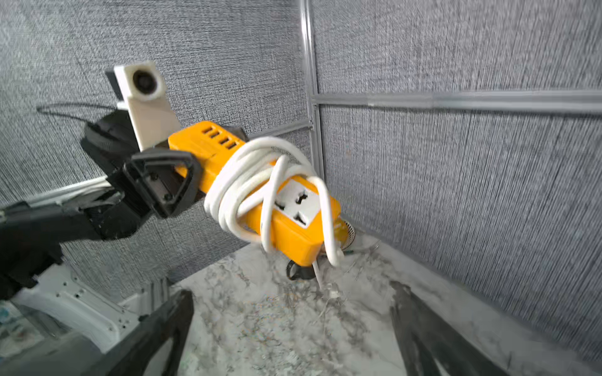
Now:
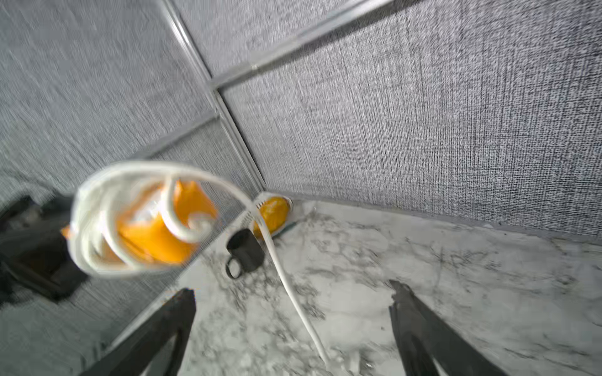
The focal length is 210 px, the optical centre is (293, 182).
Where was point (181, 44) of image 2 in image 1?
[305, 58]
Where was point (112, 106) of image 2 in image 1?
[239, 95]
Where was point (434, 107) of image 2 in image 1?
[555, 215]
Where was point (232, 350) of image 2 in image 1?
[279, 341]
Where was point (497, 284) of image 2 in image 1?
out of view
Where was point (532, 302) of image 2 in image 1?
out of view
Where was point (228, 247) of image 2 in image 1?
hidden
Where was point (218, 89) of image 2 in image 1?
[320, 104]
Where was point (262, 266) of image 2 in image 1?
[315, 279]
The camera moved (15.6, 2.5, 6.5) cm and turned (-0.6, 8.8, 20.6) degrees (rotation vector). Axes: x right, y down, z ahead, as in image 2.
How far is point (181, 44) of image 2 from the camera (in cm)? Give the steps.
In image 1: (305, 58)
Lens distortion: small, but non-square pixels can throw off triangulation
Estimated depth: about 75.9 cm
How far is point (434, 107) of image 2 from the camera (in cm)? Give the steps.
In image 1: (555, 215)
Lens distortion: small
With the camera's turn undone = (555, 215) rotated by (0.6, -8.8, -20.6) degrees = (481, 133)
Parallax in x = 481 - 434 = 47 px
Pixels from centre = 481 - 293 = 188 px
Depth = (focal length * move right - pixels from centre * move ahead) / parallax = (210 * 15.6 - 188 * 6.5) / 47 = (3276 - 1222) / 47 = 2054 / 47 = 43.7 cm
